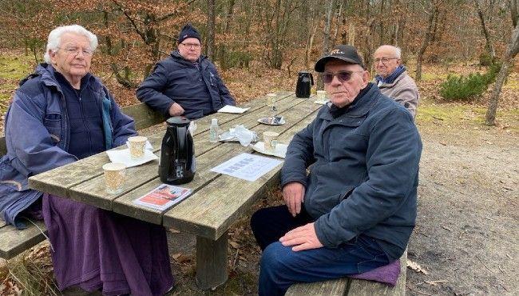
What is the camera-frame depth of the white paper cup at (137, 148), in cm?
245.5
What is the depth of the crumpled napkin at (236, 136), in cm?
301.6
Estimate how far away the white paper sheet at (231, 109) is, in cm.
425.0
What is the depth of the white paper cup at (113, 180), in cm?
195.9
